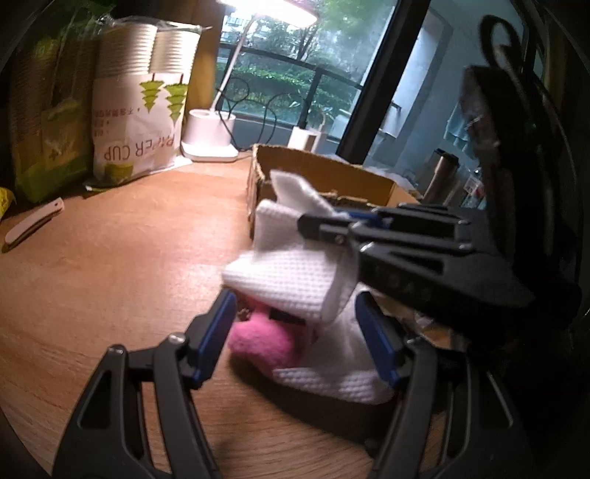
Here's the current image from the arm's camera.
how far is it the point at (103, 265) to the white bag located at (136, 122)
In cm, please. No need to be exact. 17
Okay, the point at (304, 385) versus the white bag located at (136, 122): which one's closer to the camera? point at (304, 385)
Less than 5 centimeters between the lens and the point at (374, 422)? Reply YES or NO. NO
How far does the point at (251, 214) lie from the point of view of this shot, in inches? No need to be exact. 9
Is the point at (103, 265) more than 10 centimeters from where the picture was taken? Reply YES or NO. YES
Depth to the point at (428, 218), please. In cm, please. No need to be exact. 12
